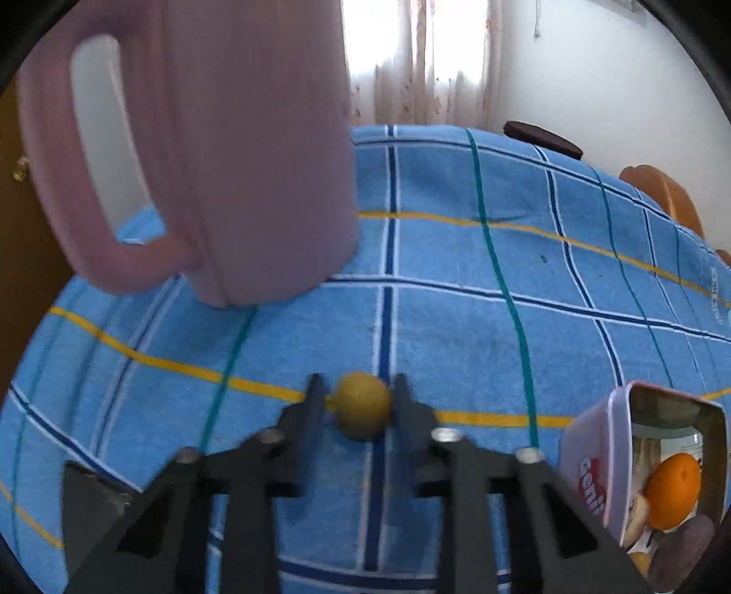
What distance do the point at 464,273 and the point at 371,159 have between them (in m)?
0.138

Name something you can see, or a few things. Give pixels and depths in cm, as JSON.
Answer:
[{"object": "small yellow-green fruit", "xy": [363, 405], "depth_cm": 10.2}]

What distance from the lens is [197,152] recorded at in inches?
3.66

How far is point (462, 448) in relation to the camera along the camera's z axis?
0.070 metres

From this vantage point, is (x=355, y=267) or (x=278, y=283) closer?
(x=278, y=283)

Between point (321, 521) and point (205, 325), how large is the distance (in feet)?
0.413

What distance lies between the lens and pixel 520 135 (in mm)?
1340

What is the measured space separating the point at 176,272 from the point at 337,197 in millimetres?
101

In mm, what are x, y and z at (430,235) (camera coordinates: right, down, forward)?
(54, -57, 198)

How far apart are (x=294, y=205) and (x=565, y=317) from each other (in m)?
0.181

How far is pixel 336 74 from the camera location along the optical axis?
10.6 centimetres

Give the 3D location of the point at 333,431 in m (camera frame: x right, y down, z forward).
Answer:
(-0.010, 0.051, 0.112)

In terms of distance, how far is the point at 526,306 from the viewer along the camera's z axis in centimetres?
15.4

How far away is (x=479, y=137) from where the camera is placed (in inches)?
8.26

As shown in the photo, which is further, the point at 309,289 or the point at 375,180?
the point at 375,180

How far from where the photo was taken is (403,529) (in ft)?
0.275

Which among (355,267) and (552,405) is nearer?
(552,405)

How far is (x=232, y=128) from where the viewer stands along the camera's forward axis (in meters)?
0.092
